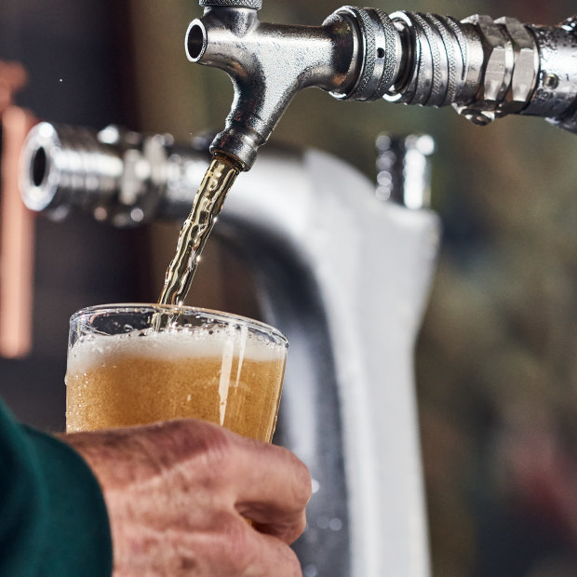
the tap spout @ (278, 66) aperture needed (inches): 3
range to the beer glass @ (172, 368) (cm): 57
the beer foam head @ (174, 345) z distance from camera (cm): 58
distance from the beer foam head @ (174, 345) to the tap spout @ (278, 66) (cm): 12
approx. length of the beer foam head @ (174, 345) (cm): 8
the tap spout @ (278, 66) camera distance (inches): 22
